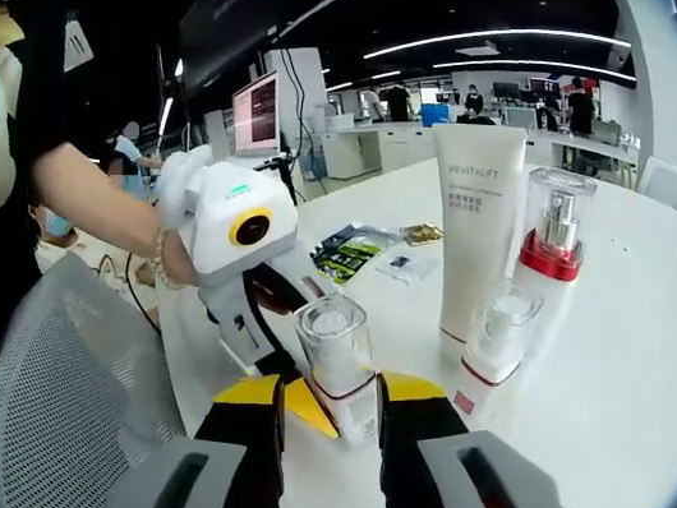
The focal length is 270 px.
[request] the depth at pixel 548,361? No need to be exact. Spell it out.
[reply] eighteen centimetres
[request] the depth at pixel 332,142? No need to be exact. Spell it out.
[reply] three hundred fifty centimetres
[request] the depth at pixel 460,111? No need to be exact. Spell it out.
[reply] two hundred fifty-nine centimetres
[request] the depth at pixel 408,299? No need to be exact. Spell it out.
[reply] thirty centimetres
